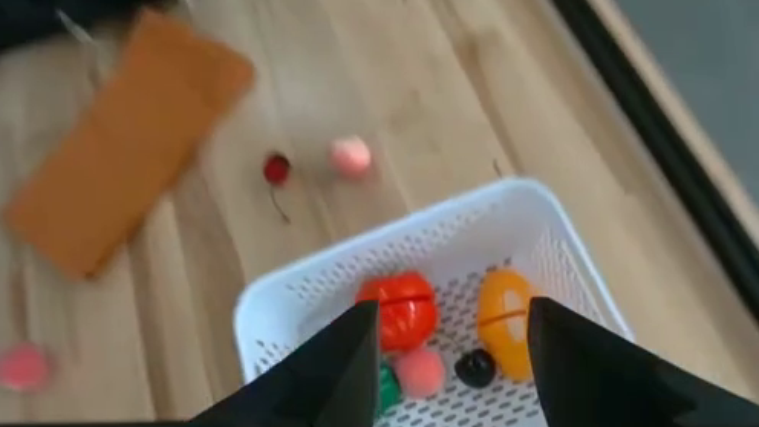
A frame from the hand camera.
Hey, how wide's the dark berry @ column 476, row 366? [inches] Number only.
0.9
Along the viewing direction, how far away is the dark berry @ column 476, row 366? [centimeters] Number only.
31.8
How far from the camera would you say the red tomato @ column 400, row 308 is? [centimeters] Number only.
30.4
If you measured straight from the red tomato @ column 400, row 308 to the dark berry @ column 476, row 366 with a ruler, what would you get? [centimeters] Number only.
6.4
